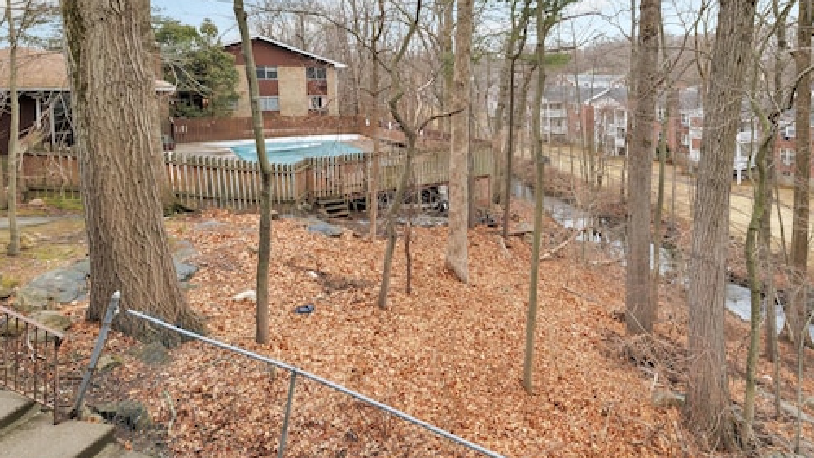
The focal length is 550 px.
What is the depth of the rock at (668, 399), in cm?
667.0
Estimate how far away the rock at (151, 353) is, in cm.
464.5
